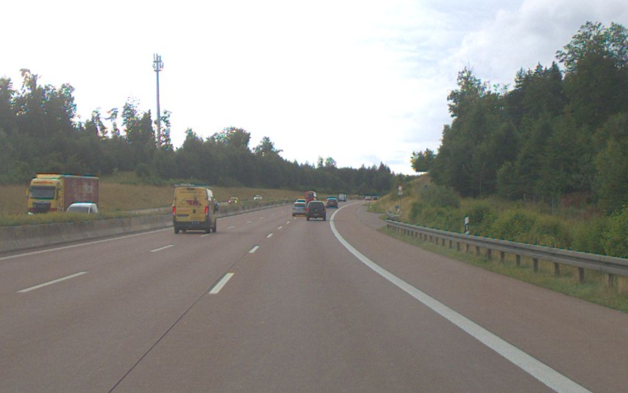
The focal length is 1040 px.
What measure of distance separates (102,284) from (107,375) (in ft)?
38.1

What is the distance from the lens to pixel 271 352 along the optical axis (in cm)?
1122

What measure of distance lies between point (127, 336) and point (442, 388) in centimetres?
484

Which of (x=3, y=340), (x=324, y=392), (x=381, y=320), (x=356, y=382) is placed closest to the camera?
(x=324, y=392)

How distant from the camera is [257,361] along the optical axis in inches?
413

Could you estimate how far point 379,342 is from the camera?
39.9ft

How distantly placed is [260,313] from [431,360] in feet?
16.5

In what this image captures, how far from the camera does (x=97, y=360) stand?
34.4 ft

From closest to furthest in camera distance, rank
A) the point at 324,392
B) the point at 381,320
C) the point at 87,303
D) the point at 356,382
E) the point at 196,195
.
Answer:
1. the point at 324,392
2. the point at 356,382
3. the point at 381,320
4. the point at 87,303
5. the point at 196,195

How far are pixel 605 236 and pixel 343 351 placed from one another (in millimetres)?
16931

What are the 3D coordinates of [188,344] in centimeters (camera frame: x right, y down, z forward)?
(-142, 159, 1176)

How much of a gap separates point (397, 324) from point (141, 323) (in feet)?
11.3

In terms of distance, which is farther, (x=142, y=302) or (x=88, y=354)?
(x=142, y=302)

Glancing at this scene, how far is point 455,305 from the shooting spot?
17.0 meters

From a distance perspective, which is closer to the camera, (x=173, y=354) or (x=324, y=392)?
(x=324, y=392)

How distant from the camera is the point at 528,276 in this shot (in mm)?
23931

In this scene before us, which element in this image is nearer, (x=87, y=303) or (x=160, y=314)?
(x=160, y=314)

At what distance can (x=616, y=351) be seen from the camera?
1160cm

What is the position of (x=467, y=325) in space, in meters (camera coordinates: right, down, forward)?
(2.05, 1.66, 14.02)

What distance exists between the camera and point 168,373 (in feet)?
31.8

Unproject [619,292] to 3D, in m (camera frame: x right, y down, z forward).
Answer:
(5.43, 1.62, 18.60)

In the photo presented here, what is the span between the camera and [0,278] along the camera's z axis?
22.5m

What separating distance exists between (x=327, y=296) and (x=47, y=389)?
33.5 feet
